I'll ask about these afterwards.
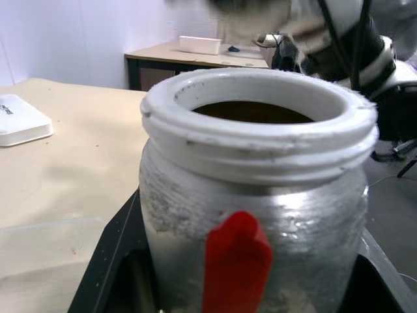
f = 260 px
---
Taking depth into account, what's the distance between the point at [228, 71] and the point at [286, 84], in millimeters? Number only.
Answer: 15
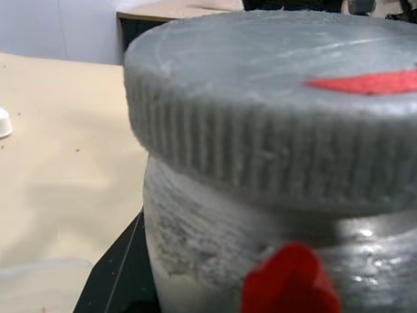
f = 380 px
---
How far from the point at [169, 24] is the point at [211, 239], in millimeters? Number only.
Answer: 41
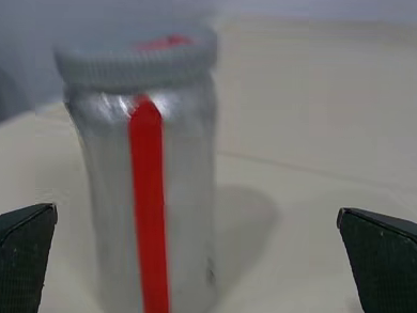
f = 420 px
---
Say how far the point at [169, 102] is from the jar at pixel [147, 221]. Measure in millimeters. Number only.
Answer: 41
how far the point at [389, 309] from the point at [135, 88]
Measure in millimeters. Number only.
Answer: 88
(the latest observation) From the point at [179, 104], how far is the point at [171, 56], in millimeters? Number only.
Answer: 14
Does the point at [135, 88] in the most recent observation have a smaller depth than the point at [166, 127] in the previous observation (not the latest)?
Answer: Nope.
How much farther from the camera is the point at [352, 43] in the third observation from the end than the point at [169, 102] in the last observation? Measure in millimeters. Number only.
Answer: 78
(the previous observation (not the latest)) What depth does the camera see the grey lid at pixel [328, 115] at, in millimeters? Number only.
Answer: 50
